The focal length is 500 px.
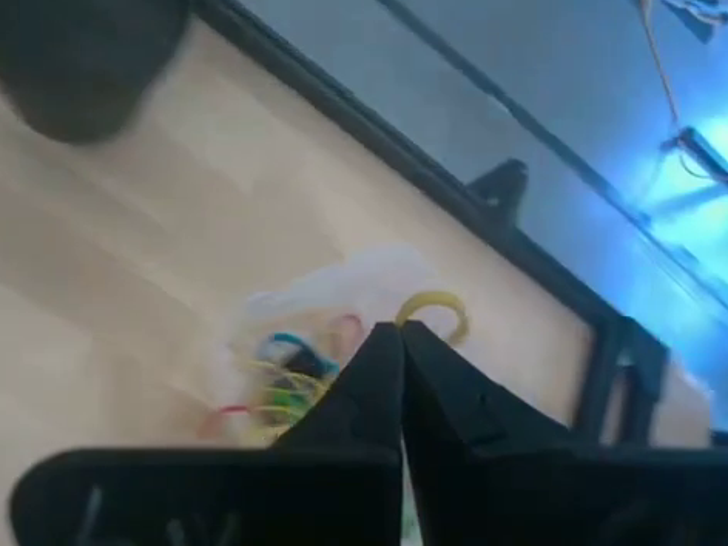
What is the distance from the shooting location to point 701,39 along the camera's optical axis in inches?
113.53

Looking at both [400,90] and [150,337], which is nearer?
[150,337]

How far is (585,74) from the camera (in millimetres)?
2267

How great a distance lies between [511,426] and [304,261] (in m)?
0.311

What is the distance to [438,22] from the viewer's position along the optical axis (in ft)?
6.189

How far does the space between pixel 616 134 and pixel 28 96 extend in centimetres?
243.4

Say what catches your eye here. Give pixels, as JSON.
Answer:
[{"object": "yellow band", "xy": [432, 310]}]

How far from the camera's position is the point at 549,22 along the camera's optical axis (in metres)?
2.245

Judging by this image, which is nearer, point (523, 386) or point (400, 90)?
point (523, 386)

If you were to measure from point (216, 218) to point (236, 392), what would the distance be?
0.390 ft

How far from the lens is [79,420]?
27.3cm

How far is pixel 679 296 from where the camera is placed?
215.2 cm

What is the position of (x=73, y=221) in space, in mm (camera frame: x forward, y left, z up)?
(298, 179, 32)

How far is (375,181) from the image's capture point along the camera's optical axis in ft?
1.369

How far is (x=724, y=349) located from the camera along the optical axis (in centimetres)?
219.2

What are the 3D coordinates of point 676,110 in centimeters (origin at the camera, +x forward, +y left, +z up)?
(255.2, -154.6, 80.8)

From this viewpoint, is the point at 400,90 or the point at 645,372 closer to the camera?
the point at 645,372

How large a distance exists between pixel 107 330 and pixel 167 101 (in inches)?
6.58
